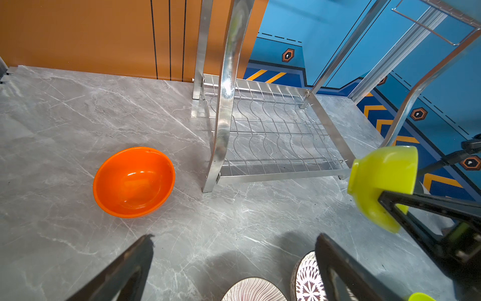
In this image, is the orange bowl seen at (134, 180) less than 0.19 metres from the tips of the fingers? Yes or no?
no

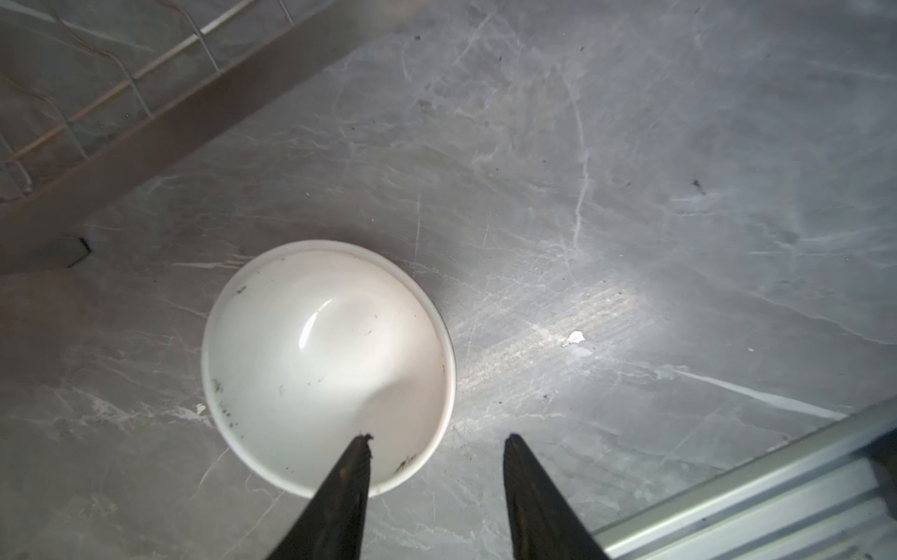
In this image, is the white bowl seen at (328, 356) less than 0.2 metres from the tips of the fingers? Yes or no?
yes

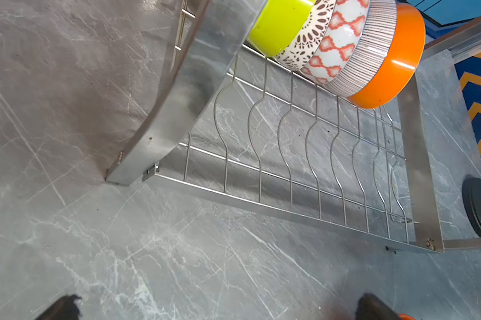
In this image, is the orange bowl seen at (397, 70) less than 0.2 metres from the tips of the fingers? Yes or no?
no

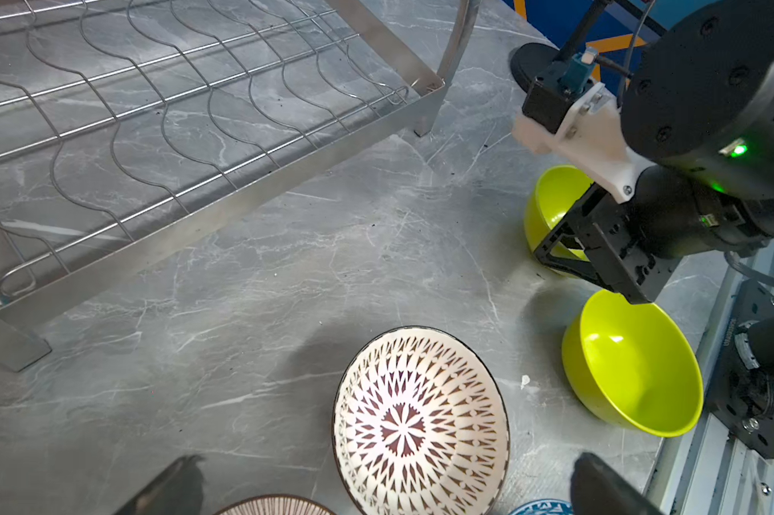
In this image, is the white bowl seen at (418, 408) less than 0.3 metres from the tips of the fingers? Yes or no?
yes

